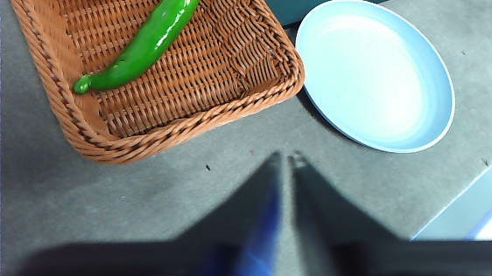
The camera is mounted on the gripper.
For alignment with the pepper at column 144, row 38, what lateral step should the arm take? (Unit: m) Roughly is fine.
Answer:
For the pepper at column 144, row 38: 0.12 metres to the left.
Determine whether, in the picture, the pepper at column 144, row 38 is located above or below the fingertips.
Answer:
In the picture, the pepper at column 144, row 38 is above the fingertips.
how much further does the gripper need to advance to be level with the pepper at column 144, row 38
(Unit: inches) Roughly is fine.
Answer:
About 9 inches.
